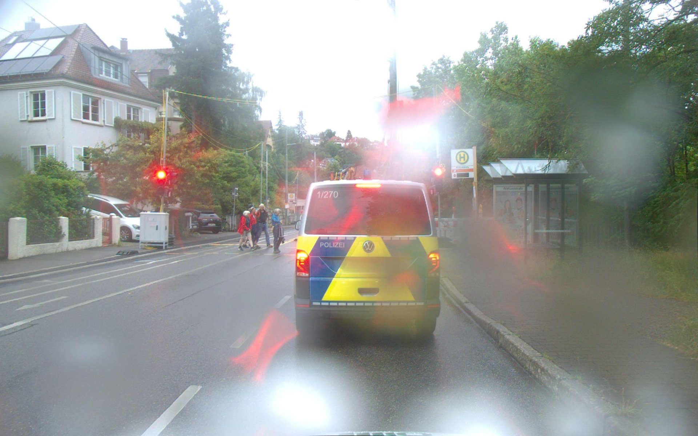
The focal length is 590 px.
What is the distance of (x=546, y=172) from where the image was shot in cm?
1393

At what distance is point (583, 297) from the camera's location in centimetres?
1016

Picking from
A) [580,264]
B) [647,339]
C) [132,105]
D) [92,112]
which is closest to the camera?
[647,339]

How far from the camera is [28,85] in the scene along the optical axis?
1337 inches

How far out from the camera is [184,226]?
102 ft

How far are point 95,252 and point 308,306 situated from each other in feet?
50.9

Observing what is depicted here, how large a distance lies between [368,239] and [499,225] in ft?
42.5

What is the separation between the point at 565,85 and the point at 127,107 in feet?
108

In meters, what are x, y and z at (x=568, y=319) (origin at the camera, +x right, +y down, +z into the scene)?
(2.94, 1.37, 8.07)

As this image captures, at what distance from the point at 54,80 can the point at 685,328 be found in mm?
35075

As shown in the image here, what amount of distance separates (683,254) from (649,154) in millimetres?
4014

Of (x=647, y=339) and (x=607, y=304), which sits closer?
(x=647, y=339)

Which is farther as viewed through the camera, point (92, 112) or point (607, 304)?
point (92, 112)

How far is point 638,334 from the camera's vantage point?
686 centimetres

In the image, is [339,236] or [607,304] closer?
[339,236]

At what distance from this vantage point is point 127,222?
26355 mm

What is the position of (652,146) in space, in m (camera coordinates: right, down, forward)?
(9.45, -2.06, 18.65)

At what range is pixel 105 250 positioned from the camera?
21018 mm

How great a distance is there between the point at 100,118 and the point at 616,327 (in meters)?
35.5

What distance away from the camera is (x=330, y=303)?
6.95m

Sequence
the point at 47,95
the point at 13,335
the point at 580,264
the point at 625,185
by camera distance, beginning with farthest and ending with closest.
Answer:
the point at 47,95
the point at 625,185
the point at 580,264
the point at 13,335

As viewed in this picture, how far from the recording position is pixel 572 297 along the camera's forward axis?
10.2m

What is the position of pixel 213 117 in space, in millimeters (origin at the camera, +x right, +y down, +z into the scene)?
(-11031, -7248, 46012)
